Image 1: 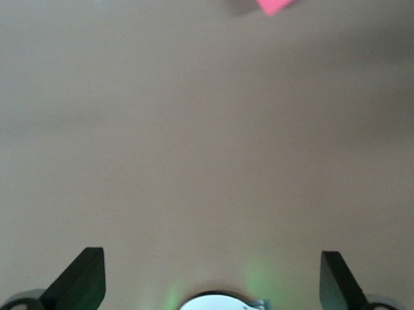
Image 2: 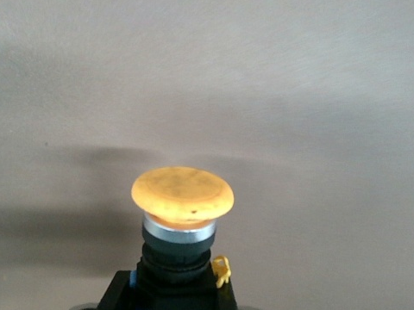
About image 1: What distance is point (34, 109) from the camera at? 51.3 cm
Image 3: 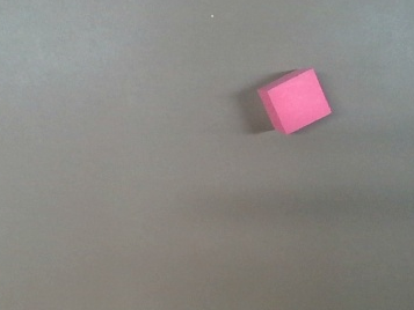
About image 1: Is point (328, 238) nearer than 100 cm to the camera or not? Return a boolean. True
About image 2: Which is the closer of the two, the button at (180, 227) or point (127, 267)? The button at (180, 227)
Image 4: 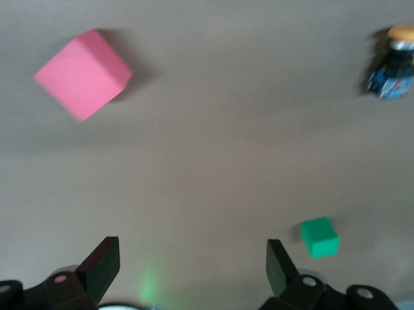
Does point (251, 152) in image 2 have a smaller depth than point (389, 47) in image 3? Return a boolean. True
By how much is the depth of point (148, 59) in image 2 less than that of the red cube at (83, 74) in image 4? 5.6 cm
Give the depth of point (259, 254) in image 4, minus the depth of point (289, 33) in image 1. 7.9 cm
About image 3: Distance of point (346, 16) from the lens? 60.3 cm
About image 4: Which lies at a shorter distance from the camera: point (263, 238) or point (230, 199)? Point (230, 199)
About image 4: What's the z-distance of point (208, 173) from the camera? 38.7 cm
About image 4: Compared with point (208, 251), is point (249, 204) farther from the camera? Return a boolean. False
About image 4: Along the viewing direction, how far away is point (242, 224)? 46.2 cm
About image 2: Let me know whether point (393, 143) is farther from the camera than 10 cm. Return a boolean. True
